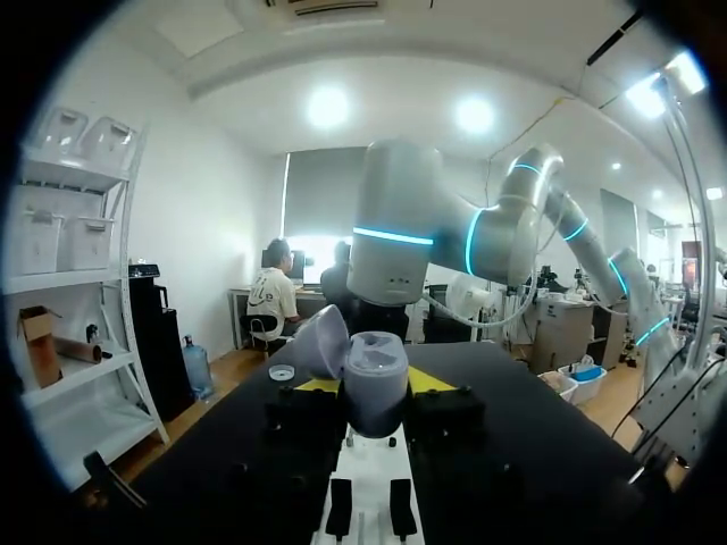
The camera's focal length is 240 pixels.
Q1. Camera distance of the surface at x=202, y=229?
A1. approximately 1.80 metres

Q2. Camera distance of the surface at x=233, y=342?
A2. approximately 2.26 metres

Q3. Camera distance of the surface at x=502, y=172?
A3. approximately 2.72 metres

